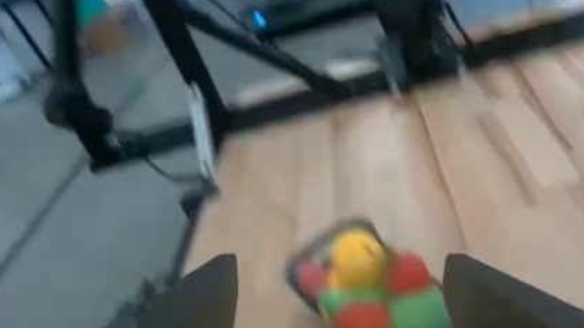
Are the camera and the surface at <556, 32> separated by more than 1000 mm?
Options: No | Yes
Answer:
No
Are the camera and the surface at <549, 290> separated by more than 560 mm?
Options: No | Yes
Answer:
No
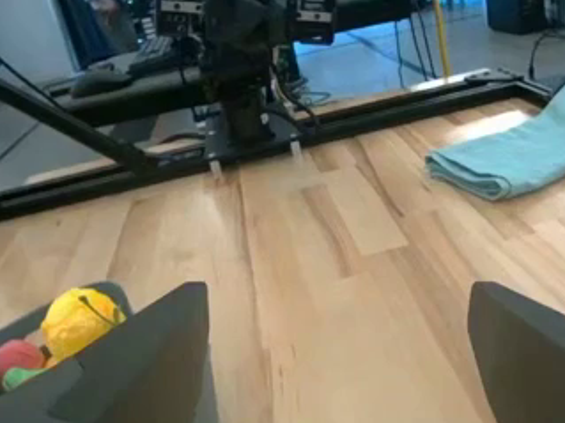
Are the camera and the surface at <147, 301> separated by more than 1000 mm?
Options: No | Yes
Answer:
No
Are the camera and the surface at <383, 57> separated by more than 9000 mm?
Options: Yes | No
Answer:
No
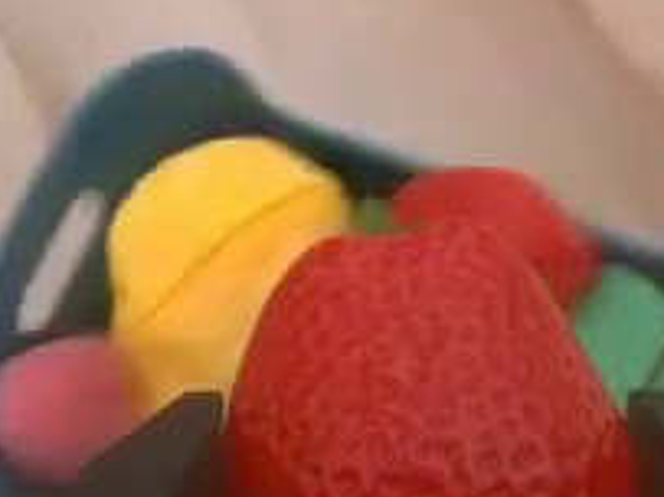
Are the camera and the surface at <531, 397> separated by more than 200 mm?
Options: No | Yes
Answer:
No
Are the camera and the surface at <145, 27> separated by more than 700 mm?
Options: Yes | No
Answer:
No
